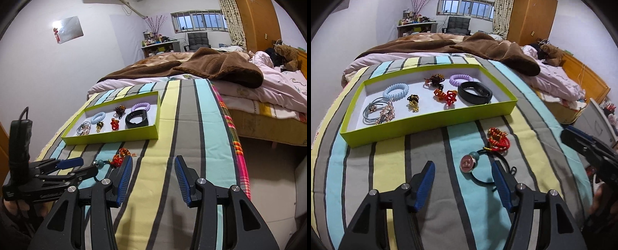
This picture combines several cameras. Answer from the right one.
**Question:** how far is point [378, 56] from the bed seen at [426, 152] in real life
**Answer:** 25.2 inches.

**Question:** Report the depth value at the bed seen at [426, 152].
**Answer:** 5.4 inches.

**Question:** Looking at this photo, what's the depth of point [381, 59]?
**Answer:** 16.1 inches.

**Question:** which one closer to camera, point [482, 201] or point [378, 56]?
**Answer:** Point [482, 201].

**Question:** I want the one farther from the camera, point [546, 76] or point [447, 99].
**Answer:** Point [546, 76].

